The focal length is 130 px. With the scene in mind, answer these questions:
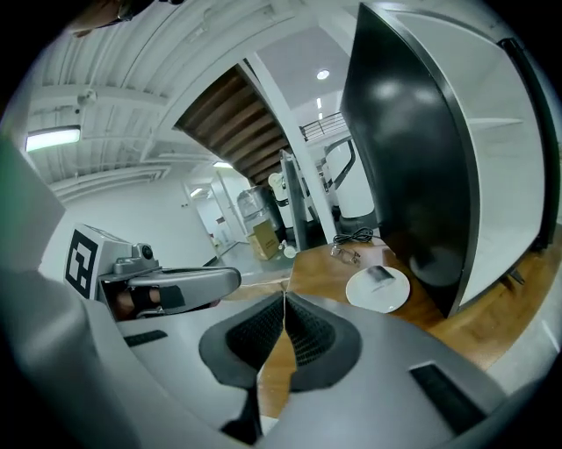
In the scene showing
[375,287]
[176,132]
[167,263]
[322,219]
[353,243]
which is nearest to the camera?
[375,287]

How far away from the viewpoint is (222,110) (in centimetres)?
171.5

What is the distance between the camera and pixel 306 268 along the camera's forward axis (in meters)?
0.572

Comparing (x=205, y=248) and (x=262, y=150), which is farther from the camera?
(x=205, y=248)

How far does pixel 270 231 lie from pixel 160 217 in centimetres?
269.9

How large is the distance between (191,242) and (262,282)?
2.615 meters

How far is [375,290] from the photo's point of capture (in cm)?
29.5

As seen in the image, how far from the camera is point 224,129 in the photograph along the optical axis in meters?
2.046

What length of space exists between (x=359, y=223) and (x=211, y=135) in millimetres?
2957

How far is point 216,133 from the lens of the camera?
2109 millimetres

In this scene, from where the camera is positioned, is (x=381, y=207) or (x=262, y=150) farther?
(x=262, y=150)

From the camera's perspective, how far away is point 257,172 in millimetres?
3161

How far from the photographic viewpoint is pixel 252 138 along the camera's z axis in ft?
7.727

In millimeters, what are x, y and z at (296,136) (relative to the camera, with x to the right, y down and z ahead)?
(135, -852, 1139)

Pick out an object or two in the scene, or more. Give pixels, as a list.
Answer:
- fridge (414,167)

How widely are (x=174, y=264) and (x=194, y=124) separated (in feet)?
9.753

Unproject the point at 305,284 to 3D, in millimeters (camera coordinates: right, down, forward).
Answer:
(86, 227, 475)

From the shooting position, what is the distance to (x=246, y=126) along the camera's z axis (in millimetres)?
2141
